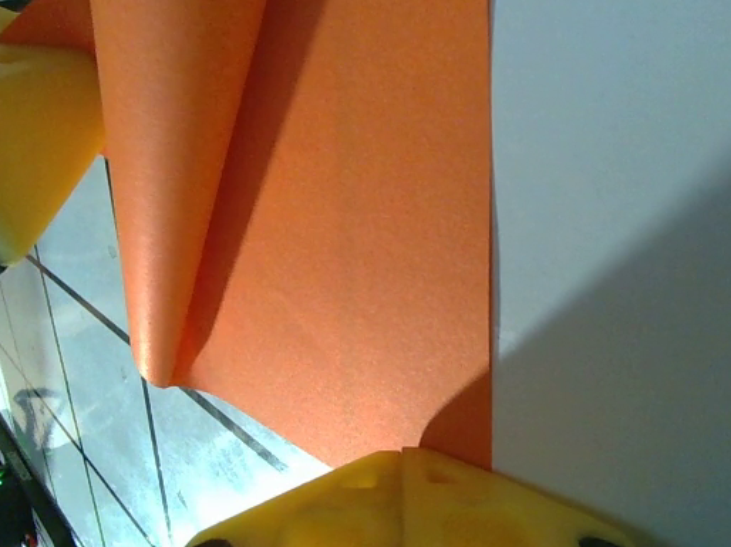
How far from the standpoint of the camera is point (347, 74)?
80 mm

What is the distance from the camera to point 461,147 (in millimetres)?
69

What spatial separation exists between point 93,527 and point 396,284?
315 mm

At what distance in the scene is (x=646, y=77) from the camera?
0.170 ft

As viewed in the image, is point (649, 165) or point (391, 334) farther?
point (391, 334)

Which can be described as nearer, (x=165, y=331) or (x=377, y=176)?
(x=377, y=176)

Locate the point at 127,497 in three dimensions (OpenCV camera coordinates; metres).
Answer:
(-0.101, 0.095, 0.242)

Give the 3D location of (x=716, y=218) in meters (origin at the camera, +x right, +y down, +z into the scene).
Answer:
(0.033, -0.005, 0.050)

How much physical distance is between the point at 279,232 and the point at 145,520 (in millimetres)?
182

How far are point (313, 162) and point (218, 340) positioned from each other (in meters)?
0.06

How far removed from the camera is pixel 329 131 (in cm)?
8.6

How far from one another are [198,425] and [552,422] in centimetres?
11.6

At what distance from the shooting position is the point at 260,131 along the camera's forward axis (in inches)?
3.85

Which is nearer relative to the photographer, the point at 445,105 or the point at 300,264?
the point at 445,105

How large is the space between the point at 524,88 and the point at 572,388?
35mm

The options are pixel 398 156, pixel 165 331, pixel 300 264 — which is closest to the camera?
pixel 398 156

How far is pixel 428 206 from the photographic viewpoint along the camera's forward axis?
7.5 cm

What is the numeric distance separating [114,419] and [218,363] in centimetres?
11.5

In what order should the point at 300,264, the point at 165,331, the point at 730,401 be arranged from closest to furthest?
the point at 730,401, the point at 300,264, the point at 165,331

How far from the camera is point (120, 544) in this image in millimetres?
277

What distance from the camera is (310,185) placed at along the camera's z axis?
3.64 inches

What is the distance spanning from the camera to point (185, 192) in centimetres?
9.7

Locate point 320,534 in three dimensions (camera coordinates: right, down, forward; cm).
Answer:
(-0.5, 3.2, 6.9)
